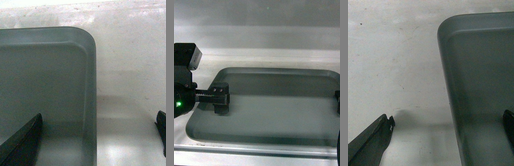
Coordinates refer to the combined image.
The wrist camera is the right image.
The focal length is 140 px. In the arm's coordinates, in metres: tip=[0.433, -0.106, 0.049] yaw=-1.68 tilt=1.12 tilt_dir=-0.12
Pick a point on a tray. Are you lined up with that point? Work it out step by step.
Tray: at (492, 69)
Going straight down, the gripper lands at: (443, 120)
Gap right in the picture ≈ 0.049 m
Gap up in the picture ≈ 0.049 m
Picture right, in the arm's axes = (cos(yaw), sin(yaw)) = (cos(-1.68), sin(-1.68)) = (-0.109, -0.994)
Picture up, in the arm's axes = (-sin(yaw), cos(yaw)) = (0.994, -0.109)
Move = gap right × picture right + gap up × picture up = 0.049 × (-0.109, -0.994) + 0.049 × (0.994, -0.109) = (0.043, -0.054) m
Target = tip + move = (0.433, -0.106) + (0.043, -0.054) = (0.476, -0.160) m
Length of the move = √(0.043² + (-0.054)²) = 0.069 m
Lined up (within 0.02 m)? 0.069 ≥ 0.02, so no
